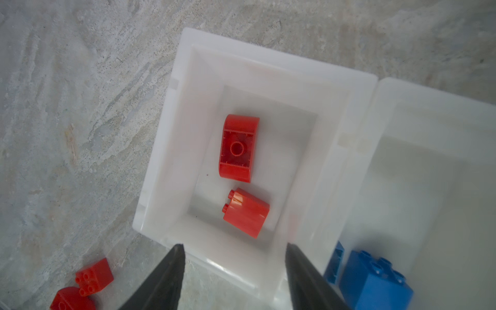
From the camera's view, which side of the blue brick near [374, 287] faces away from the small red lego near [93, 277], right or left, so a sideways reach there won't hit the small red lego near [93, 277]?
right
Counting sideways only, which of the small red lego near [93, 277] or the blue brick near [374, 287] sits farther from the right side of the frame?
the small red lego
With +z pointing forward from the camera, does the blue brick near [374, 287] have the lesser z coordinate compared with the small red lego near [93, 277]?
yes
